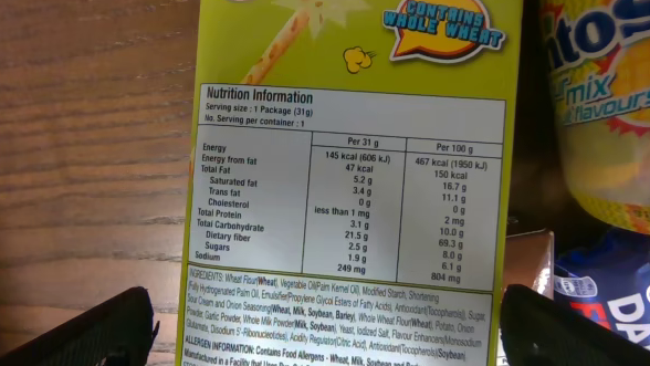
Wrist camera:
[request] The surface at (x=48, y=48) — depth? In centimeters, please.
[reply] 12.5
[request] Range to the surface at (x=202, y=319)? In centimeters, please.
[reply] 8.7
[request] i need the depth for the surface at (x=370, y=183)
In centimeters, please.
[reply] 8.4
[request] Range to the surface at (x=192, y=303)? In centimeters, please.
[reply] 8.7
[request] What distance separates the surface at (x=192, y=303) from the surface at (x=133, y=184)? In centimeters, please.
[reply] 7.0
[request] i need the depth for the surface at (x=240, y=261)
In centimeters, please.
[reply] 8.6
[request] How far is the surface at (x=452, y=242) from where the picture was taken? In centimeters, please.
[reply] 8.3
